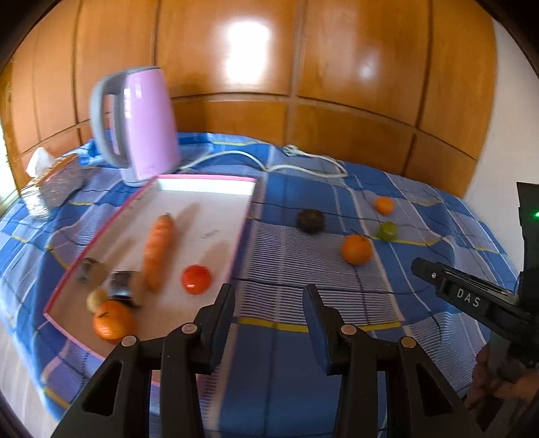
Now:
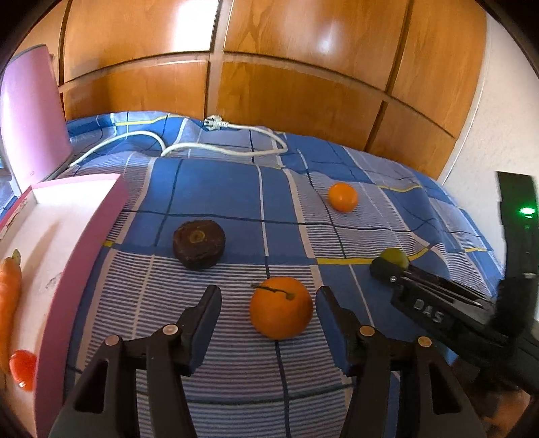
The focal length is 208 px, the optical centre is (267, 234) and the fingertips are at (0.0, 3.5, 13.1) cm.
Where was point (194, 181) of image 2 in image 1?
[297, 189]
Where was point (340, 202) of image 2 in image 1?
[383, 209]
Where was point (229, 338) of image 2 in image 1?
[331, 263]
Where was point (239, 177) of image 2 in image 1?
[323, 190]
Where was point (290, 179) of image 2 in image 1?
[351, 193]
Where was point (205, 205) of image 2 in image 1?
[307, 203]
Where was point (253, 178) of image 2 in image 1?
[330, 191]
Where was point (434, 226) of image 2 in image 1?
[448, 227]
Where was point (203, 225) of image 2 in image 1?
[314, 211]
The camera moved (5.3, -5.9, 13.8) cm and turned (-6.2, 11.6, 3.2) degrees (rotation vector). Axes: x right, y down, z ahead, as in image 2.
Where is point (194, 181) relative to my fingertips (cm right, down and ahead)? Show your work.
Same point in image 1: (297, 189)
Lens distortion: too large to triangulate
Depth by eye ≈ 21.1 cm
Right of the camera ≈ -8.0 cm
Down from the camera ≈ -5.8 cm
From the fingertips = (right, down, depth) − fingertips = (-8.0, -5.8, 21.1) − (0.0, 3.5, 13.1) = (-8.0, -9.3, 8.0) cm
Would the fingertips close on that exact spot? no
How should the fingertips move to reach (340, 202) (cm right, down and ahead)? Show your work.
Same point in image 1: (383, 209)
Lens distortion: too large to triangulate
Depth by eye ≈ 22.8 cm
Right of the camera ≈ 8.5 cm
Down from the camera ≈ -3.7 cm
From the fingertips = (right, down, depth) − fingertips = (8.5, -3.7, 22.8) − (0.0, 3.5, 13.1) = (8.5, -7.2, 9.7) cm
Would the fingertips close on that exact spot? no
